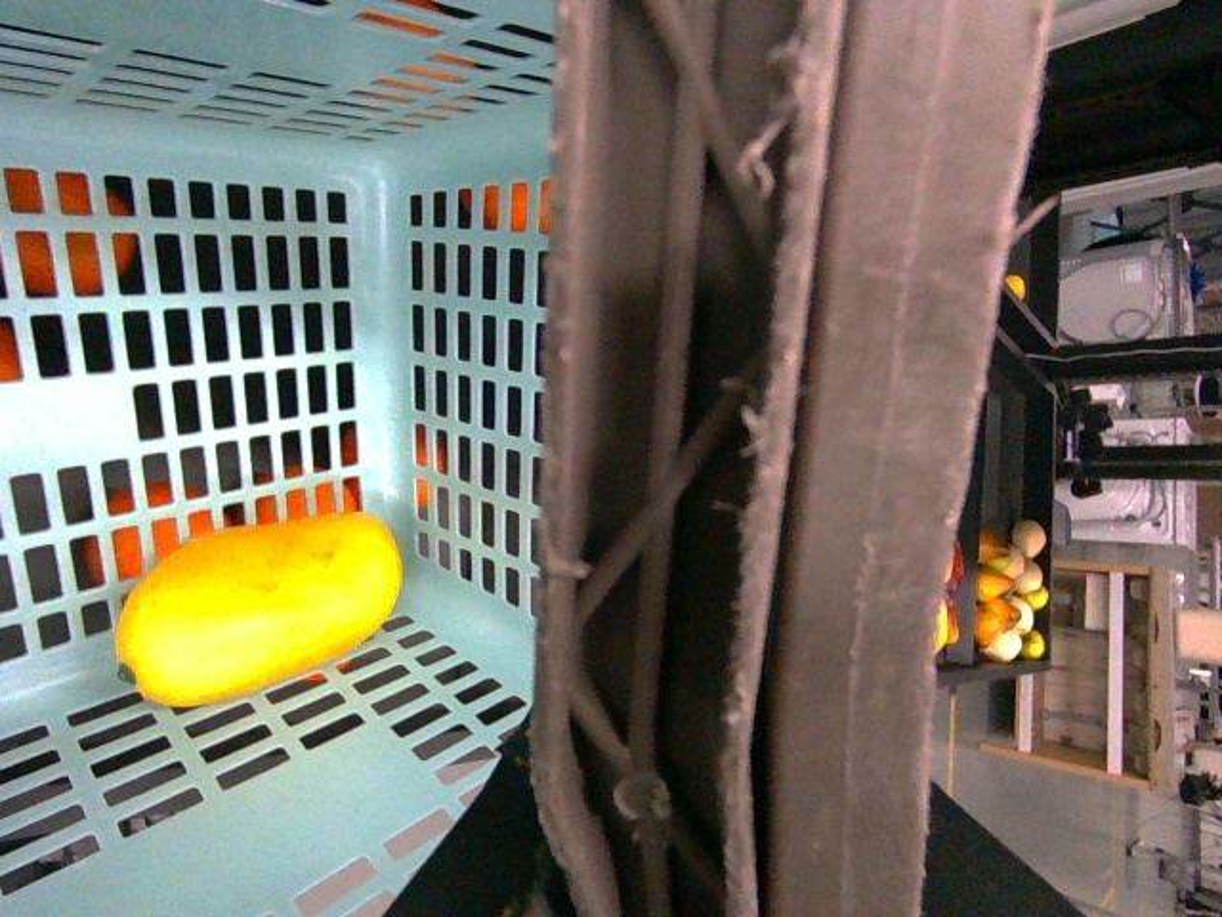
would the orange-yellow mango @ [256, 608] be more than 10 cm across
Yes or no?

No

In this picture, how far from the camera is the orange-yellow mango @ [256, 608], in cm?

25.7 cm

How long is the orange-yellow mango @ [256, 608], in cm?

10.1 cm

